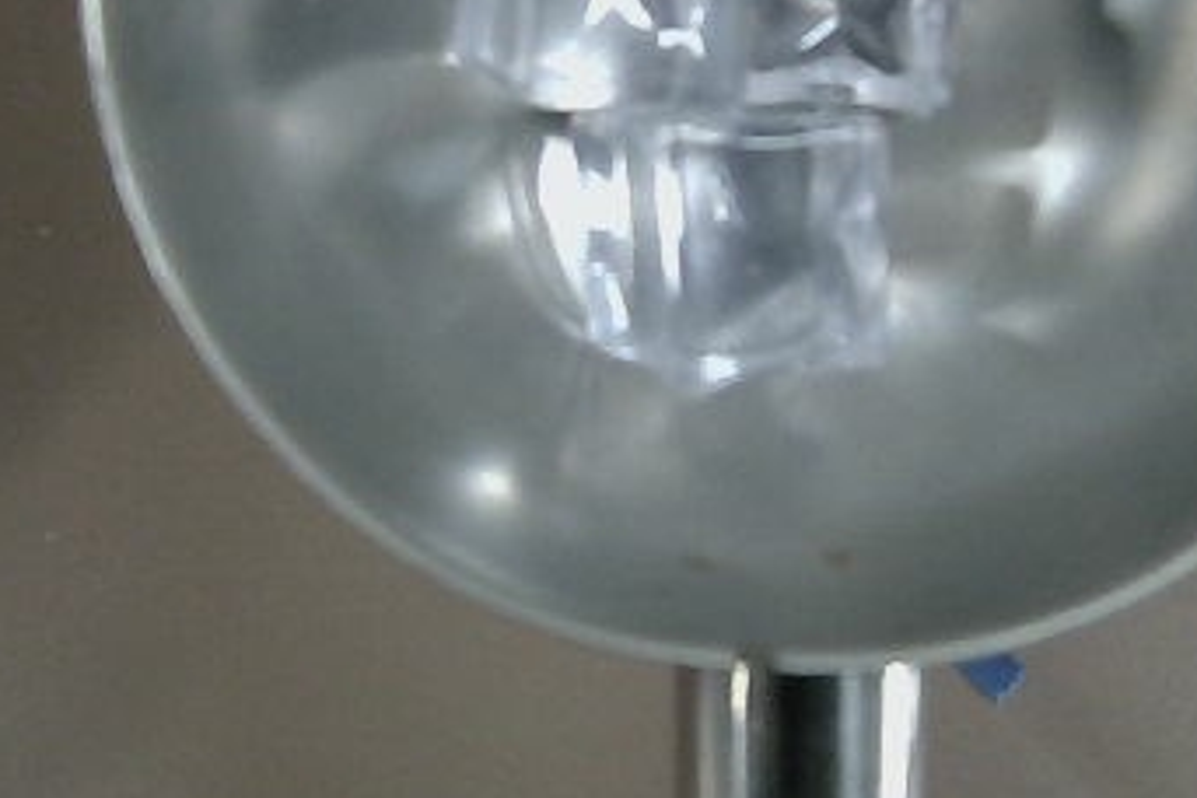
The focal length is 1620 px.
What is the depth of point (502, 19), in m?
0.128
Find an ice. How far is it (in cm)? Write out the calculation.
Pixel: (722, 253)
Edge pixels: (554, 252), (883, 252)
Span in the image = 883 − 554 = 329 px
Actual span ≈ 2.5 cm
Distance from the camera = focal length × actual span / span in the image = 1620 × 2.5 / 329 = 12.3 cm
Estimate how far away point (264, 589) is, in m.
0.308
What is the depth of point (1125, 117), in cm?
12.5
